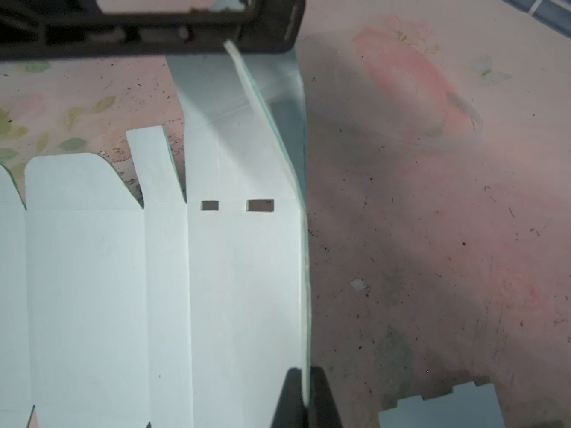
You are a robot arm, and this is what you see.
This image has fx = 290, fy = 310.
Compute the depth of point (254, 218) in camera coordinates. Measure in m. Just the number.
0.128
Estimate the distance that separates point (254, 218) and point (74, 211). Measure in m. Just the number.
0.154
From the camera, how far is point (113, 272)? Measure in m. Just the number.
0.194
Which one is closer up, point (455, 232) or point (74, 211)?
point (74, 211)
